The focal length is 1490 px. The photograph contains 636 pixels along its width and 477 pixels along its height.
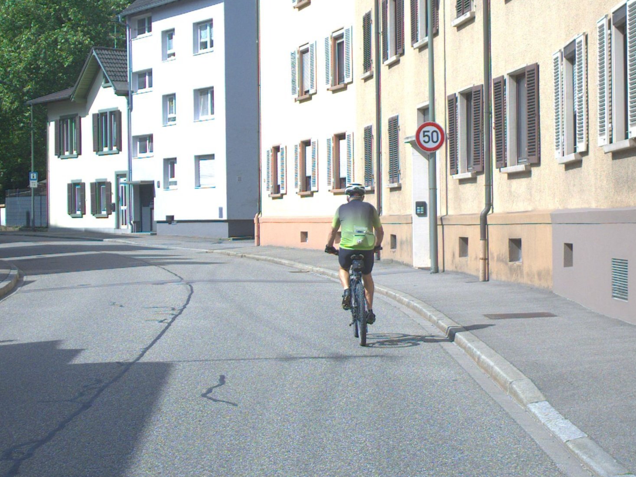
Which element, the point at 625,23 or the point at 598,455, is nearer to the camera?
the point at 598,455

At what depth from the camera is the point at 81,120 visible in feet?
246

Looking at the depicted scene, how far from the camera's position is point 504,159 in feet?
83.5

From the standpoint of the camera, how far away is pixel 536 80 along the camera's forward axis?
23.9m

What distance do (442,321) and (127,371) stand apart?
641cm

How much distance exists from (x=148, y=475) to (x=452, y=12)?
22086mm

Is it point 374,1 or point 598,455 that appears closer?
point 598,455

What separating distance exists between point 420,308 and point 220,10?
4176cm

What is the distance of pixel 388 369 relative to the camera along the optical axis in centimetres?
1439

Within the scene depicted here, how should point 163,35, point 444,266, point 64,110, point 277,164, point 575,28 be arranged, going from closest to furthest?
point 575,28
point 444,266
point 277,164
point 163,35
point 64,110

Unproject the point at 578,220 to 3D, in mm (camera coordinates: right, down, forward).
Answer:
(3593, -244, 20531)

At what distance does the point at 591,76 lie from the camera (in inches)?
765

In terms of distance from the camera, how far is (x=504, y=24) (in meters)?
25.4

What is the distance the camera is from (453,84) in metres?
29.5

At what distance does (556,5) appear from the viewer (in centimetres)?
2232

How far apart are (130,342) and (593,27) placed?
750 centimetres

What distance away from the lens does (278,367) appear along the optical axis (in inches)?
563

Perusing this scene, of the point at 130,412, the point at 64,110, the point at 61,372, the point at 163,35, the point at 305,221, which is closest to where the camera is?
the point at 130,412

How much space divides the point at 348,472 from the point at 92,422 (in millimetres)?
2454

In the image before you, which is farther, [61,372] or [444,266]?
[444,266]

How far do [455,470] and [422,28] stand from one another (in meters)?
24.3

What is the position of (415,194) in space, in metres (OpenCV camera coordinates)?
(2.19, -0.98, 33.40)

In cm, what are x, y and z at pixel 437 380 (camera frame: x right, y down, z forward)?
(108, 127, 1347)
